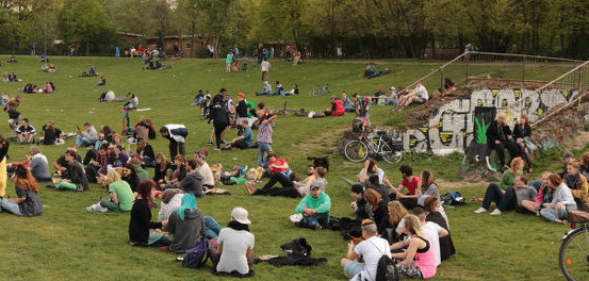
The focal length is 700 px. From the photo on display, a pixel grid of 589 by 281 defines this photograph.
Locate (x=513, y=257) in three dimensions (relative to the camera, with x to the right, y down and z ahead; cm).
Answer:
(375, 199, 1205)

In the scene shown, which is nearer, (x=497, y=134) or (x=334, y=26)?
(x=497, y=134)

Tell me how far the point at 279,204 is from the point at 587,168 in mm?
7284

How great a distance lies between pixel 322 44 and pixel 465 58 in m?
34.9

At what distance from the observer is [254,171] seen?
63.3 feet

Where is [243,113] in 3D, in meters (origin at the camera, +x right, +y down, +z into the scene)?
(-1.97, -1.04, 26.71)

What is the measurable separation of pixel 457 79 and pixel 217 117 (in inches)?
448

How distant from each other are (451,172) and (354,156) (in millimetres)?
3218

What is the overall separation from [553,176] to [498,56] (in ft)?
51.7

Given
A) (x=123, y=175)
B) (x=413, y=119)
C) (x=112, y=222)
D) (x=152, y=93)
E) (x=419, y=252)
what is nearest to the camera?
(x=419, y=252)

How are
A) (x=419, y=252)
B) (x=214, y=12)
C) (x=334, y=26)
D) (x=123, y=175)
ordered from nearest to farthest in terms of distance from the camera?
(x=419, y=252) → (x=123, y=175) → (x=334, y=26) → (x=214, y=12)

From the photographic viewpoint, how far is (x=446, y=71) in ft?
97.6

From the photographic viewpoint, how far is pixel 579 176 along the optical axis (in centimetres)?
1553

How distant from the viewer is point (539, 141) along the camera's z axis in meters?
22.1

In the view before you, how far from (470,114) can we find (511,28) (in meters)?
21.1

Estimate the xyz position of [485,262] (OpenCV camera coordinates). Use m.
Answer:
(3.17, 2.03, 11.74)

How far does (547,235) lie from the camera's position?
44.5ft

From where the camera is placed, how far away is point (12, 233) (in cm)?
1207

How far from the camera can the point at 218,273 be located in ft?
34.5

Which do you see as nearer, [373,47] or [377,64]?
[377,64]

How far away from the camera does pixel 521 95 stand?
26818mm

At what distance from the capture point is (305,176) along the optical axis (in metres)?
21.4

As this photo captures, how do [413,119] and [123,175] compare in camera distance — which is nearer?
[123,175]
